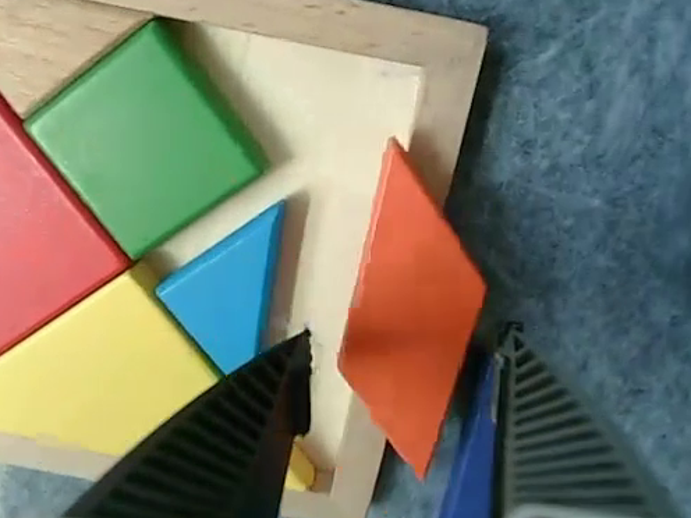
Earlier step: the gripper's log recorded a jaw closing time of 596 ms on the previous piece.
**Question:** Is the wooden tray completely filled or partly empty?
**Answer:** Partly empty

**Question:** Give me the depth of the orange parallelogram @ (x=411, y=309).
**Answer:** 12.2 cm

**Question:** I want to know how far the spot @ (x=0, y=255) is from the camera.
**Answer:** 13.5 cm

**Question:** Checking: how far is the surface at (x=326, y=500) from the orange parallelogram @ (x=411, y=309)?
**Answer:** 6.1 cm

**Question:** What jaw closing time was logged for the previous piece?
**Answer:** The logged jaw closing time was 596 ms.

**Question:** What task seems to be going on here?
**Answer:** Coloured wooden shapes are being fitted into a tray to complete a puzzle.

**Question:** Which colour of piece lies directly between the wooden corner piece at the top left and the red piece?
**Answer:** The green piece

